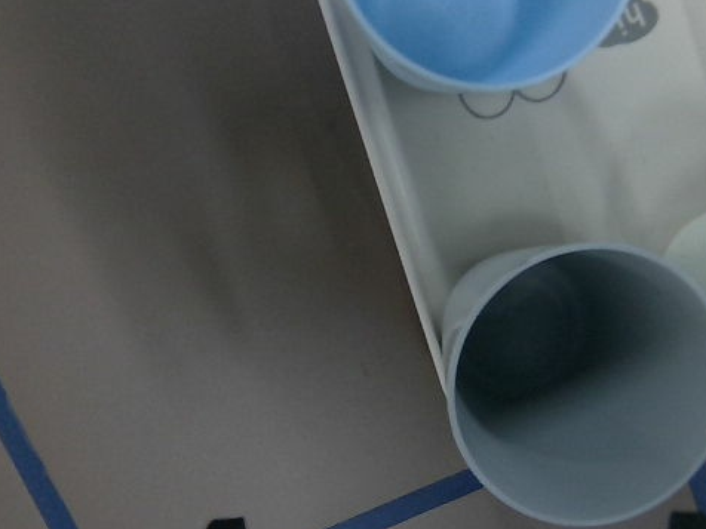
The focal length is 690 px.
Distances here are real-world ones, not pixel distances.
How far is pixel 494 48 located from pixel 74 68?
0.475 ft

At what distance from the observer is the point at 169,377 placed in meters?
0.256

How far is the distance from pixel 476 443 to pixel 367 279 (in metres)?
0.083

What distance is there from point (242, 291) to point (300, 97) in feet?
0.238

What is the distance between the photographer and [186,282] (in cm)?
25.3

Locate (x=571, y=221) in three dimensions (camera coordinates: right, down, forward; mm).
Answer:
(81, -16, 251)

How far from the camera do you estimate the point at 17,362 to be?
25.4 centimetres

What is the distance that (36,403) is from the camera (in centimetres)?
25.6

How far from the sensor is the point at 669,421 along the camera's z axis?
190 mm

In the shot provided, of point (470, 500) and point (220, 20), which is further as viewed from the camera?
point (470, 500)

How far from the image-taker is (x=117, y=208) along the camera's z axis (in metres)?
0.249

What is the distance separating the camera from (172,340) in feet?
0.836

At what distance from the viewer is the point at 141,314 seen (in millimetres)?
254

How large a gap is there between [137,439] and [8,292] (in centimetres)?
6.9

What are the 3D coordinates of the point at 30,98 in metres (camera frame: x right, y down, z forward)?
(-0.110, -0.057, 0.245)

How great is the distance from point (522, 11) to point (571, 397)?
0.134 metres

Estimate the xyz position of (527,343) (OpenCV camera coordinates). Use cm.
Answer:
(6.5, 2.9, 25.3)

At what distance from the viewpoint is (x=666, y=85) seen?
0.247 metres

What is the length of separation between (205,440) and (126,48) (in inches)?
5.61
